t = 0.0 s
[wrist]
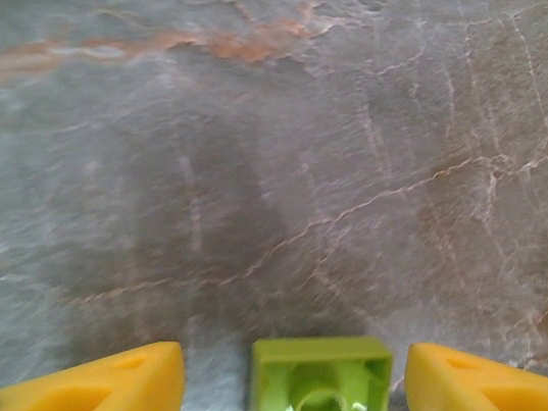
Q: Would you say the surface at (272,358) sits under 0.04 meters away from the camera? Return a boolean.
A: False
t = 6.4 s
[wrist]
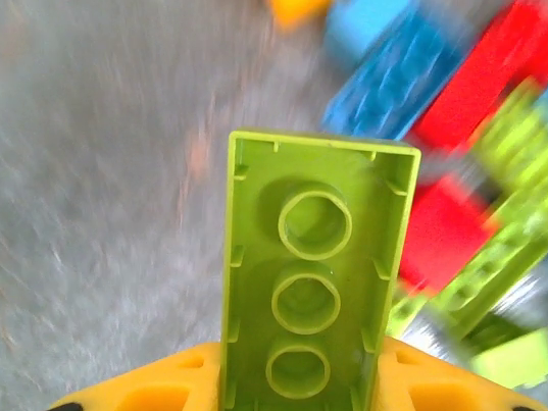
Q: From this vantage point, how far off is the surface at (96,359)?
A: 0.193 meters.
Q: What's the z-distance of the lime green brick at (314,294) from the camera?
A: 0.080 meters.
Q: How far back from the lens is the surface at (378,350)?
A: 0.078 meters.
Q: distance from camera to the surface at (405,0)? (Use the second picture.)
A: 0.159 meters.
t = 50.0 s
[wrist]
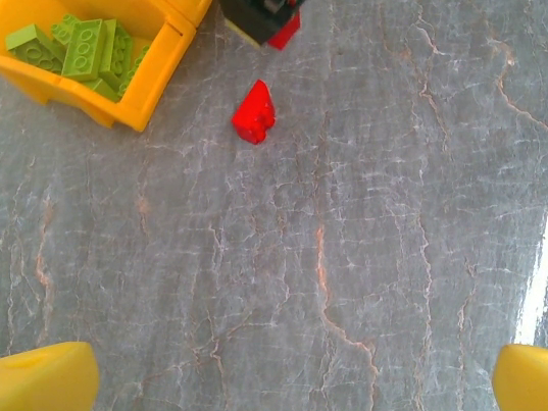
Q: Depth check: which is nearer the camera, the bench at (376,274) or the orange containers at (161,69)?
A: The bench.
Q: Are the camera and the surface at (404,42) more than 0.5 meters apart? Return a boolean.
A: False
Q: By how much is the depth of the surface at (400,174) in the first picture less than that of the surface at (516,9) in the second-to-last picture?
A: 0.068 meters.
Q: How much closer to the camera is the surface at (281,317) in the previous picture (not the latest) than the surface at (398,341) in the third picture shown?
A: 0.223 meters.
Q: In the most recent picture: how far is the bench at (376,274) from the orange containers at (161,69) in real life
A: 0.271 meters.
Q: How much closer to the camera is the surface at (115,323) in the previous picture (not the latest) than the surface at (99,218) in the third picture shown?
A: 0.193 meters.
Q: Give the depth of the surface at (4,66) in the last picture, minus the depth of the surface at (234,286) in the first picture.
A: 0.265 meters.
